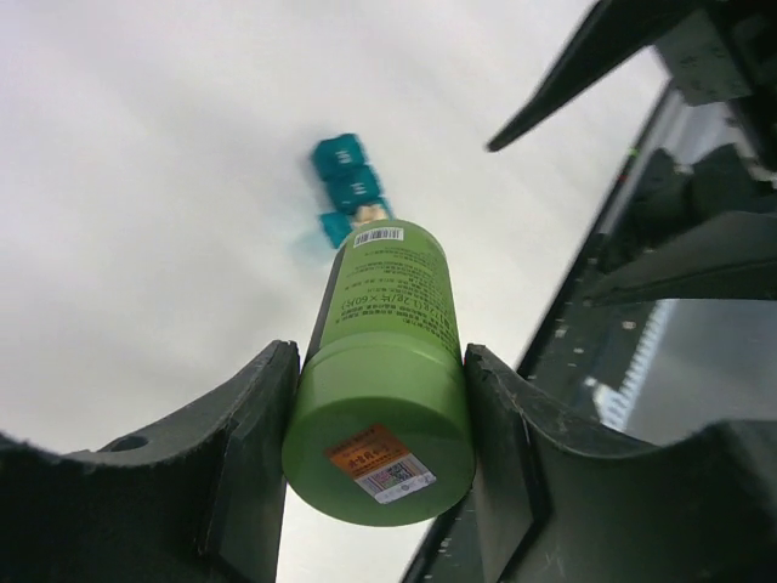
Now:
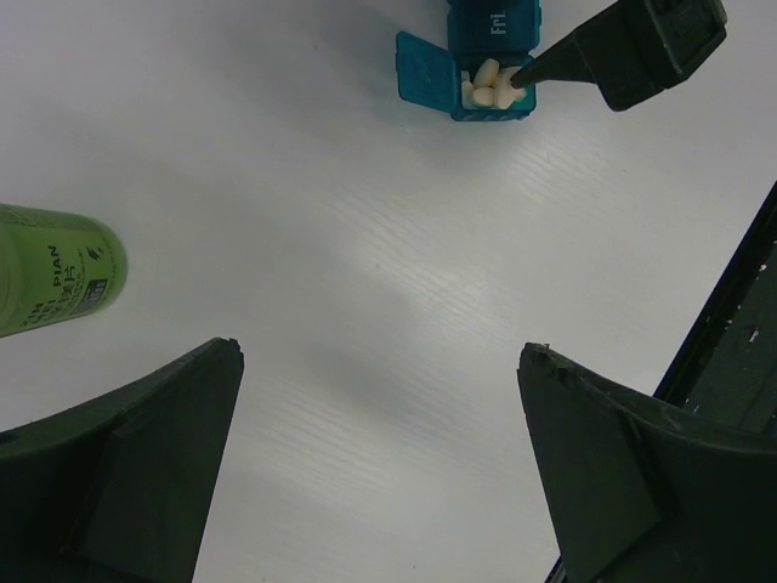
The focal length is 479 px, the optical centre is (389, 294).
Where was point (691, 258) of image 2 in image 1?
hidden
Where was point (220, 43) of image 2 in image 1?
[196, 221]
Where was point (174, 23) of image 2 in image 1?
[168, 204]
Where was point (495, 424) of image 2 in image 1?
hidden
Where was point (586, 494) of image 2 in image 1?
on the gripper
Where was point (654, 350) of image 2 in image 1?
hidden
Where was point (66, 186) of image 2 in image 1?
[61, 296]
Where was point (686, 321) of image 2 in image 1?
hidden
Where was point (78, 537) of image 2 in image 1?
on the gripper
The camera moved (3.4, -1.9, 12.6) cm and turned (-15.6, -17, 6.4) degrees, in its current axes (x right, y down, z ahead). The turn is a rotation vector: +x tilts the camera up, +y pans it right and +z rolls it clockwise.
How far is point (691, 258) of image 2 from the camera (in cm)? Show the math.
In image 1: hidden, so can't triangulate
Depth: about 26.8 cm
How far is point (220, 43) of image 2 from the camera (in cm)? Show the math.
In image 1: (196, 221)
Lens distortion: small
Corrected for the turn = (196, 221) rotated by (15.6, 17, -6.4) degrees = (326, 104)
Disparity in x = 326 - 220 = 106 px
Pixels from centre = 326 - 389 = -63 px
Depth = (focal length * move right - pixels from centre * move ahead) / disparity = (479 * 3.4 - (-63) * 12.6) / 106 = (1628.6 - (-793.8)) / 106 = 2422.4 / 106 = 22.9 cm
